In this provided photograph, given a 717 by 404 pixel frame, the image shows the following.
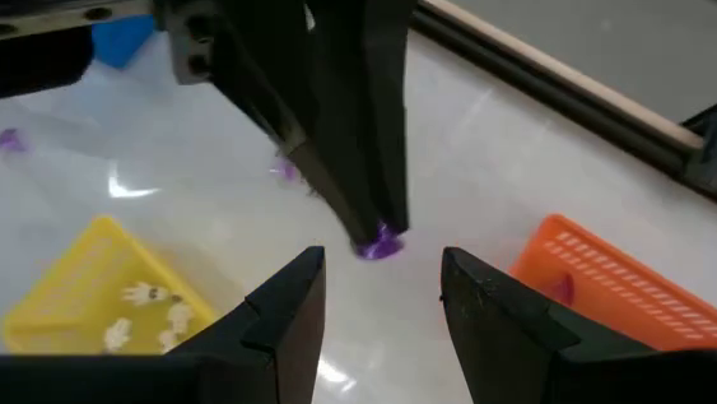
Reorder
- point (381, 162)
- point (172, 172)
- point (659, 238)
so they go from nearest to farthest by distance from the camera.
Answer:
1. point (381, 162)
2. point (659, 238)
3. point (172, 172)

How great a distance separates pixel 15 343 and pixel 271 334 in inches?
13.16

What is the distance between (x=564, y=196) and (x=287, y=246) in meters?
0.229

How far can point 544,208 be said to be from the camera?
332 millimetres

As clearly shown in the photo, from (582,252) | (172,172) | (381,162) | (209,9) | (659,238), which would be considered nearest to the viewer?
(209,9)

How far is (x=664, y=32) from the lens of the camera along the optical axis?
1233 mm

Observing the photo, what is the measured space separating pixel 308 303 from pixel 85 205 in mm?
377

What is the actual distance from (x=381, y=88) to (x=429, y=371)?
26.1 cm

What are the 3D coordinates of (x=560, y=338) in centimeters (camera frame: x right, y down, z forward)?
(3.1, 2.1, 6.4)

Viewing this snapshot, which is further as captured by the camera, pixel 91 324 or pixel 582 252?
pixel 91 324

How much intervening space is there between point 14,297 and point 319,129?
0.398m

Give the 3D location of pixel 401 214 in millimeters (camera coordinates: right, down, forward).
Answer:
(12, 4, 119)

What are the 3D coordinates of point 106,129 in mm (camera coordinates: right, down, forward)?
(-239, -69, 386)

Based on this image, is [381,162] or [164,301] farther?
[164,301]

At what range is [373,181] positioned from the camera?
0.383ft

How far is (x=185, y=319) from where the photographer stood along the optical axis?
0.327 meters

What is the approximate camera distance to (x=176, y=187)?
366mm

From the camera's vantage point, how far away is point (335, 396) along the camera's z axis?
31.4cm

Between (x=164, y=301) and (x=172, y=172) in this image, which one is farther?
(x=172, y=172)

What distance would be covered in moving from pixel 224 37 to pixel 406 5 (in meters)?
0.048

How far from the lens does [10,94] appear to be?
113 mm

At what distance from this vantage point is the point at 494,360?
78 mm

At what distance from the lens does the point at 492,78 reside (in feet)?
1.183
